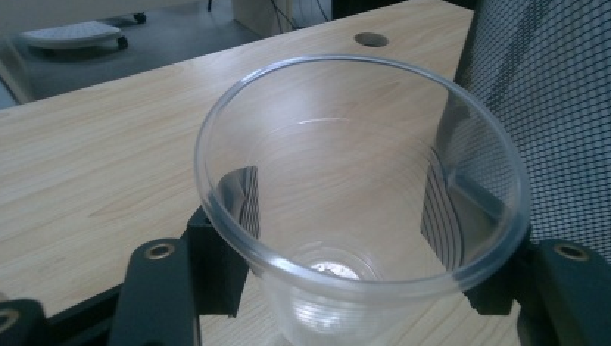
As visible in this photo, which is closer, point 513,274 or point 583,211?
point 513,274

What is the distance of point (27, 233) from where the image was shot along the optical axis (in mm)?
216

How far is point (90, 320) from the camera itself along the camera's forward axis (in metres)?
0.064

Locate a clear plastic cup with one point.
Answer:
[361, 209]

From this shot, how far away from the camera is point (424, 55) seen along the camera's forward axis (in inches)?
16.91

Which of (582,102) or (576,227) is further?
(576,227)

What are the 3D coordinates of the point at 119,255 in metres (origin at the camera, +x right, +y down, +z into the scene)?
(-0.120, 0.053, 0.206)

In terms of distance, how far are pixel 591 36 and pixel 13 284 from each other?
0.329 meters

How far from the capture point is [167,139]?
28.8cm

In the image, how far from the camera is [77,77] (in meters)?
1.483

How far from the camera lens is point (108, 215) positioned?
228mm

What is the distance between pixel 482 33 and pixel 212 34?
6.306 ft

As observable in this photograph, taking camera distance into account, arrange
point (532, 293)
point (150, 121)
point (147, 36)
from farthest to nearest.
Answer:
point (147, 36) > point (150, 121) > point (532, 293)

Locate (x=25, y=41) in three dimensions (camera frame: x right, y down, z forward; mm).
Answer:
(-1344, -630, 1536)

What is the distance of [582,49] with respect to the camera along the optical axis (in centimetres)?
14.2

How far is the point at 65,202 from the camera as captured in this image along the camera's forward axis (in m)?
0.235

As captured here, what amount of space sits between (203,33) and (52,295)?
1.958 metres

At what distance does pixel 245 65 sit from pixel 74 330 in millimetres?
364
